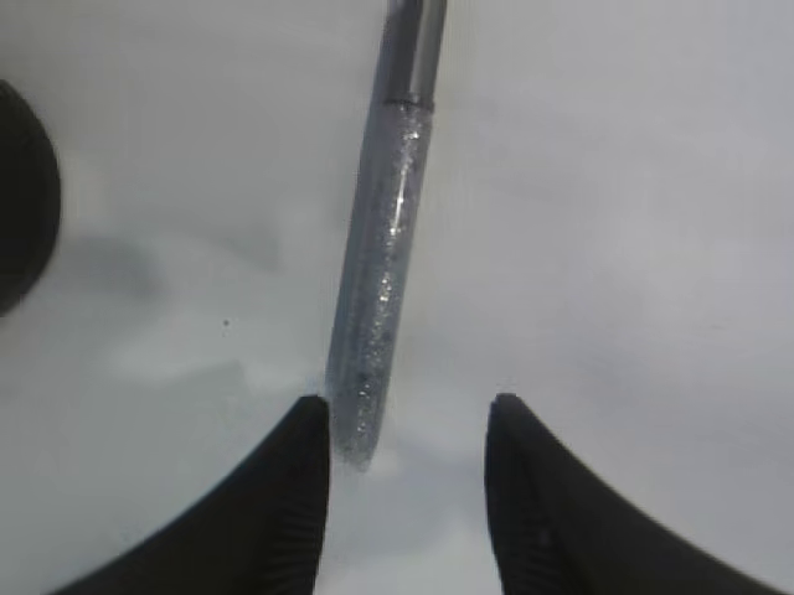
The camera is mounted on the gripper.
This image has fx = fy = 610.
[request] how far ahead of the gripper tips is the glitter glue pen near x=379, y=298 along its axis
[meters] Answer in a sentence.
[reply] Ignoring sideways offset, the glitter glue pen is ahead of the fingertips along the approach axis by 0.055 m.
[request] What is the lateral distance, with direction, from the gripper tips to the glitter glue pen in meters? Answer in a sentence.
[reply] The side-to-side move that centers the gripper on the glitter glue pen is 0.008 m left.
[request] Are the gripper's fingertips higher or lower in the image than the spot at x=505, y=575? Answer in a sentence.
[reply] The gripper's fingertips are higher in the image.
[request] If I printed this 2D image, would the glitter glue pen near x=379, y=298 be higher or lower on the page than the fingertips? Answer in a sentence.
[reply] The glitter glue pen near x=379, y=298 is higher in the 2D image.
